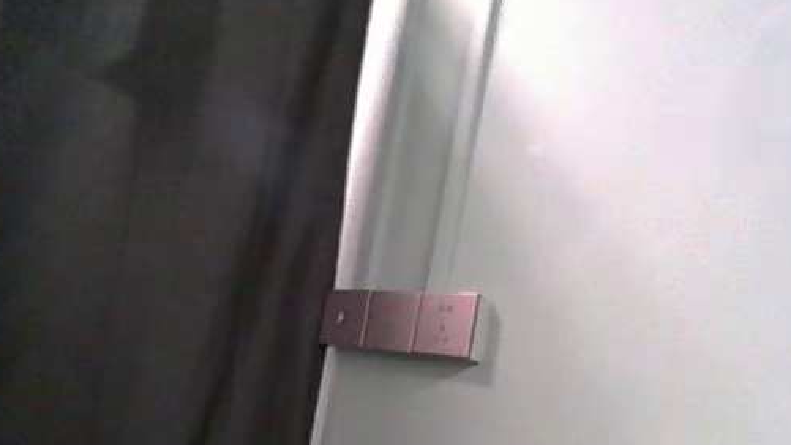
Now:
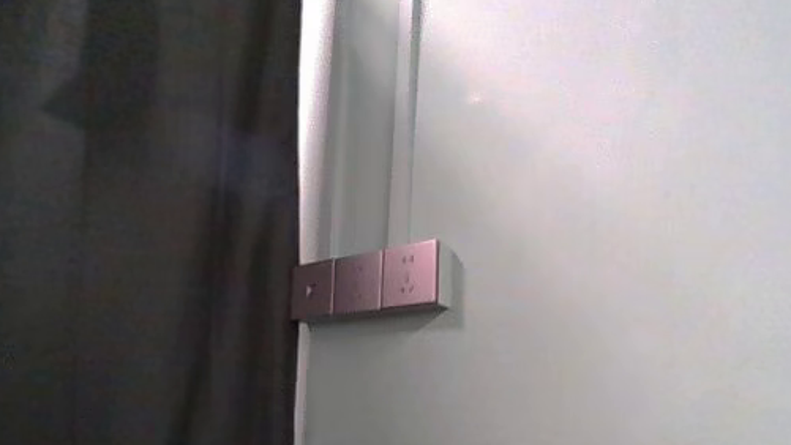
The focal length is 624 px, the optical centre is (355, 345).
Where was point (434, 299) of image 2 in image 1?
[467, 354]
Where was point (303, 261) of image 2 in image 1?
[339, 286]
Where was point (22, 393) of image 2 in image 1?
[48, 396]
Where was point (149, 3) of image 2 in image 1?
[215, 4]
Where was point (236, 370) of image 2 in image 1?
[259, 388]
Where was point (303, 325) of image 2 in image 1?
[331, 349]
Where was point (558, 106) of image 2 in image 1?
[623, 174]
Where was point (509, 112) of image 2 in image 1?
[571, 170]
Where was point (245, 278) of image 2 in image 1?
[279, 297]
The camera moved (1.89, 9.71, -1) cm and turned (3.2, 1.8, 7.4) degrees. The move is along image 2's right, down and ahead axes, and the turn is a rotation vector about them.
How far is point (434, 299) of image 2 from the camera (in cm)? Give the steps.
In image 1: (467, 354)
Lens distortion: small
Corrected for the turn = (467, 354) rotated by (-3.2, -1.8, -7.4) degrees = (450, 375)
Parallax in y = 375 - 299 = 76 px
Pixels from centre = 375 - 345 = 30 px
Depth = (focal length · move down - pixels from centre · move ahead) / parallax = (624 · 9.71 - 30 · (-1)) / 76 = (6059.04 - (-30)) / 76 = 6089.04 / 76 = 80.1 cm
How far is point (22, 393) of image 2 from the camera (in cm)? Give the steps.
In image 1: (48, 396)
Lens distortion: small
Corrected for the turn = (48, 396) rotated by (-3.2, -1.8, -7.4) degrees = (32, 474)
Parallax in y = 474 - 393 = 81 px
Pixels from centre = 474 - 345 = 129 px
Depth = (focal length · move down - pixels from centre · move ahead) / parallax = (624 · 9.71 - 129 · (-1)) / 81 = (6059.04 - (-129)) / 81 = 6188.04 / 81 = 76.4 cm
